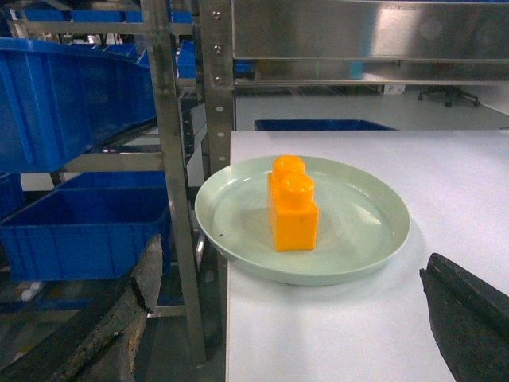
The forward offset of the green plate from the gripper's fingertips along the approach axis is 183 mm.
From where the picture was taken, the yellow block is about 253 mm away.
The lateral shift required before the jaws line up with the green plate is 93 mm to the right.
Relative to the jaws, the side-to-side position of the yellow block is 16 mm to the right.
